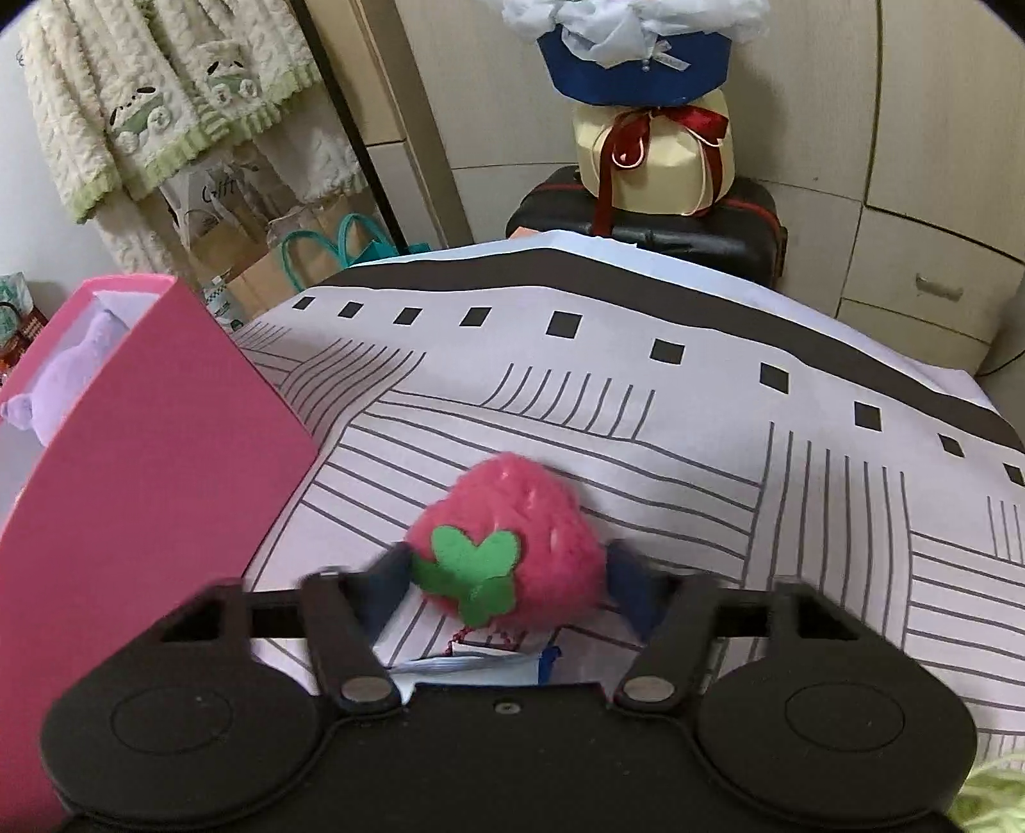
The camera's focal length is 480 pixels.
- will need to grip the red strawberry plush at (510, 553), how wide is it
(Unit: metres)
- 0.053 m.
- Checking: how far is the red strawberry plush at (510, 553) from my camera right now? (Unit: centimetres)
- 13.4 cm.
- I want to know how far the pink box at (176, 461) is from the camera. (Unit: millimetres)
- 148 mm.
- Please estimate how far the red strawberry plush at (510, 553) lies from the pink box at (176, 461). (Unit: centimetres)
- 12.8 cm.
